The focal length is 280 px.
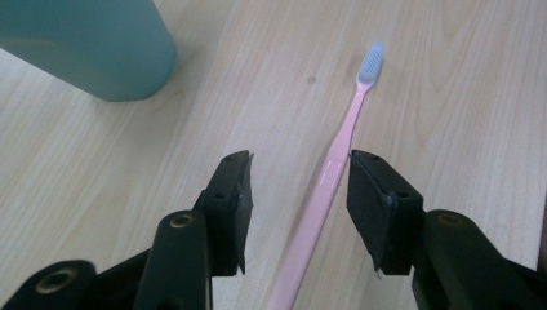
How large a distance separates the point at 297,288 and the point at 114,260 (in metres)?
0.12

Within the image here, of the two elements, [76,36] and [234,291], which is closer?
[76,36]

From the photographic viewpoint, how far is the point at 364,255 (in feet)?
0.53

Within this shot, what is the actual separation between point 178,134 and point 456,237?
6.78 inches

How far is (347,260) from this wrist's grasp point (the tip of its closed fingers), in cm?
7.8

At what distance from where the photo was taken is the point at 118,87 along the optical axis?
7.23 inches

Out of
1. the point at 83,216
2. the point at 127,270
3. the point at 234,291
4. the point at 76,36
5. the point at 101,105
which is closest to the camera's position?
the point at 127,270

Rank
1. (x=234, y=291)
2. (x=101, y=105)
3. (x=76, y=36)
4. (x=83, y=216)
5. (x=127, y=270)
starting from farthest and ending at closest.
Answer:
(x=101, y=105)
(x=83, y=216)
(x=234, y=291)
(x=76, y=36)
(x=127, y=270)

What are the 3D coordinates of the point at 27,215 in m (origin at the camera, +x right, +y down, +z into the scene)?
(-0.167, 0.041, 0.189)

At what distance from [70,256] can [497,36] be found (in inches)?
12.52

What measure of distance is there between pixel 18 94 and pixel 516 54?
1.190 ft

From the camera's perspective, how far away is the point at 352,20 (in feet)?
0.67

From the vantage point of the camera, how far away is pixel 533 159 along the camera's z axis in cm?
16.5

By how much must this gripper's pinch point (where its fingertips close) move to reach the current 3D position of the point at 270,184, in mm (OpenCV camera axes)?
(-12, 11, 65)

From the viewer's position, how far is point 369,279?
0.513 feet

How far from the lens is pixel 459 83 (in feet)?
0.60

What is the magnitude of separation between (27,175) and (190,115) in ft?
0.41

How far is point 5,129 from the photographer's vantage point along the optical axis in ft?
0.69

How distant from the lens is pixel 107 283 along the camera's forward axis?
2.27 inches

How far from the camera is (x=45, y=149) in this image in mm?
202

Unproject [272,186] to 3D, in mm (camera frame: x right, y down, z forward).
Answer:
(-1, 20, 178)

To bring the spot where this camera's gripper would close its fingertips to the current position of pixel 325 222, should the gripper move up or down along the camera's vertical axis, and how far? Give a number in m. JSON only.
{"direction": "down", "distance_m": 0.033}

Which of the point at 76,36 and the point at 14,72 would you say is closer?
the point at 76,36

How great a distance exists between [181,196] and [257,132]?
0.07 metres

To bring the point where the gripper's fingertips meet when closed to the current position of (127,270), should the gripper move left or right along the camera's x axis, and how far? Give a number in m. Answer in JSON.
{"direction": "left", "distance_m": 0.042}

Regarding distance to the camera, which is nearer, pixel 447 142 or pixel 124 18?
pixel 124 18

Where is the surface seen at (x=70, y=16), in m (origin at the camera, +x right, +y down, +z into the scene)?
(-0.091, -0.063, 0.125)
